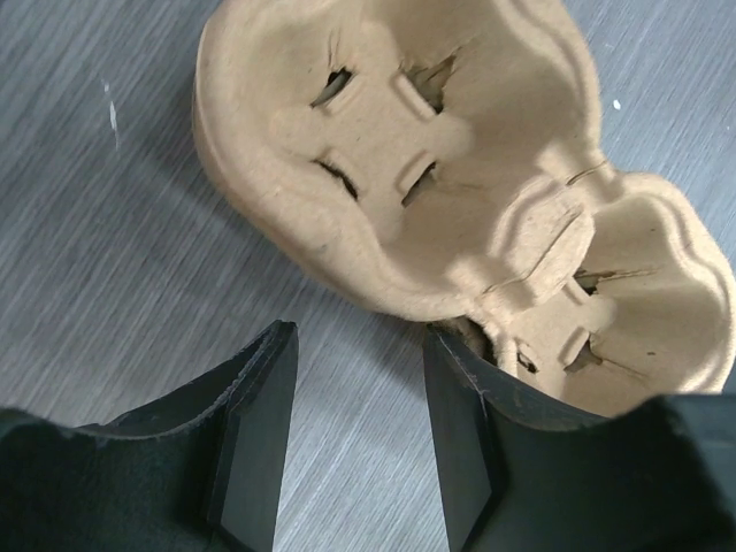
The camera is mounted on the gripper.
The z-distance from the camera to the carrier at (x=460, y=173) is 156 mm.
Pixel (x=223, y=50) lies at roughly 99 mm from the camera.
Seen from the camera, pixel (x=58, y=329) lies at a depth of 160 mm.
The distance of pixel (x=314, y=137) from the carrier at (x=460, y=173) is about 51 mm.
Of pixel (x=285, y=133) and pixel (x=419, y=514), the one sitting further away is pixel (x=419, y=514).
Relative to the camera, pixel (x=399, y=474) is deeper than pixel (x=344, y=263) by 111 mm.
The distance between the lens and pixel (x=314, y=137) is 149 mm.
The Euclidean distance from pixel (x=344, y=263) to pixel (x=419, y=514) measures 178 mm.
